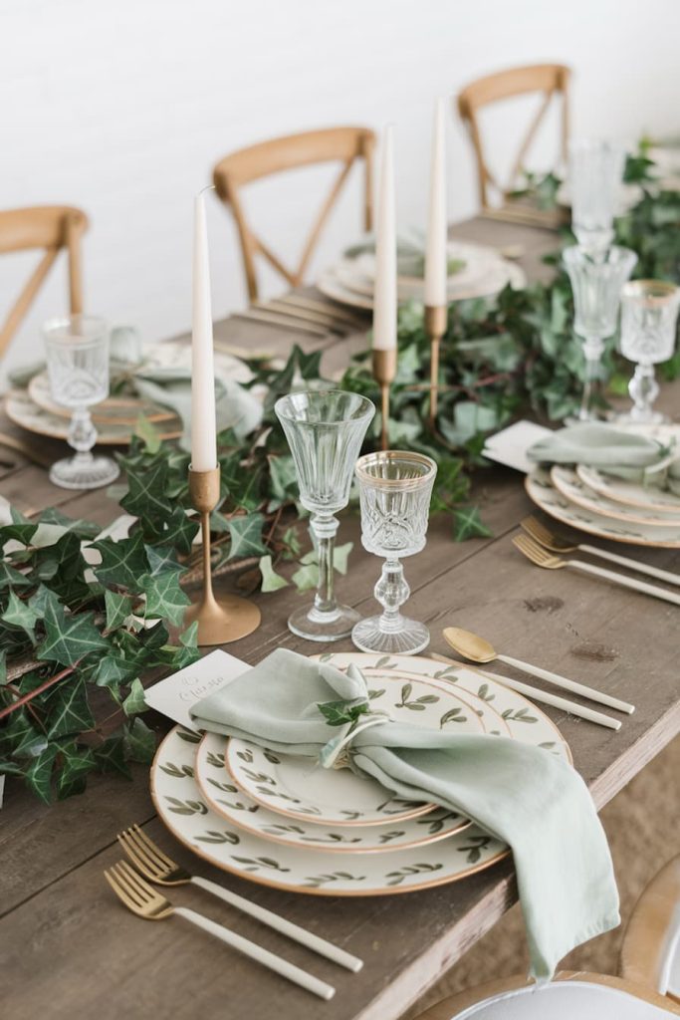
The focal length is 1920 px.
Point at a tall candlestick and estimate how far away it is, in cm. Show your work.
Location: (202, 352)
Edge pixels: (200, 193), (204, 470)
Size in the image = sqrt((204 - 200)**2 + (470 - 193)**2) = 277 px
Physical size ~ 21.1 cm
Distance = focal length * physical size / size in the image = 1920 * 21.1 / 277 = 146.3 cm
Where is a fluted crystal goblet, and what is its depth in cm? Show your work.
Location: (324, 490)
Edge pixels: (324, 640), (326, 389)
Size in the image = sqrt((326 - 324)**2 + (640 - 389)**2) = 251 px
Physical size ~ 19.7 cm
Distance = focal length * physical size / size in the image = 1920 * 19.7 / 251 = 150.7 cm
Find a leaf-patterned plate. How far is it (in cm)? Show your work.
Location: (301, 861)
Edge pixels: (154, 803), (487, 867)
Size in the image = sqrt((487 - 154)**2 + (867 - 803)**2) = 339 px
Physical size ~ 22.3 cm
Distance = focal length * physical size / size in the image = 1920 * 22.3 / 339 = 126.3 cm
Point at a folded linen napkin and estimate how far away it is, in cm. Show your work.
Location: (449, 780)
Edge pixels: (244, 673), (617, 893)
Size in the image = sqrt((617 - 244)**2 + (893 - 673)**2) = 433 px
Physical size ~ 29.2 cm
Distance = focal length * physical size / size in the image = 1920 * 29.2 / 433 = 129.5 cm
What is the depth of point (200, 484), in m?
1.47
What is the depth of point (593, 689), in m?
1.46
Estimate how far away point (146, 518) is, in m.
1.53
